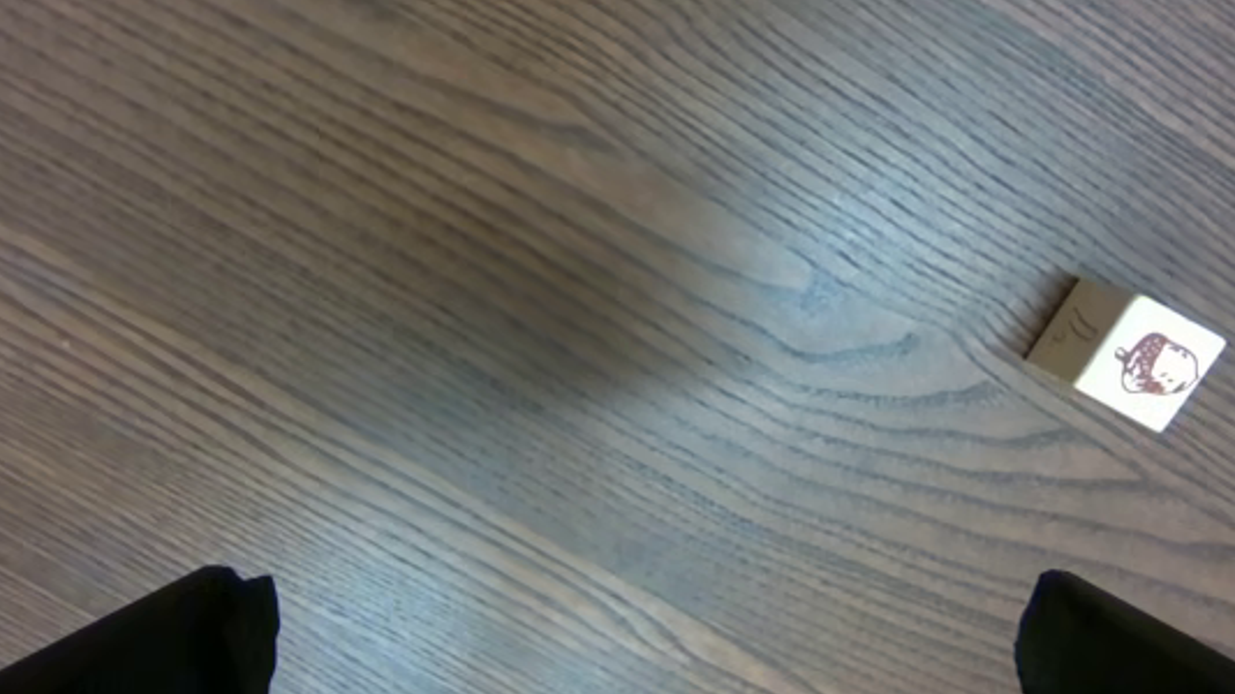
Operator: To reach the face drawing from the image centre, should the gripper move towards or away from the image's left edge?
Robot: Away from.
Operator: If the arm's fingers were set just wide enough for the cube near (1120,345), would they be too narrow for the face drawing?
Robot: No.
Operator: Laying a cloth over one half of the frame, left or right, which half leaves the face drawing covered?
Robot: Right.
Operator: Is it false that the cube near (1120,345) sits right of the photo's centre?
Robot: No.
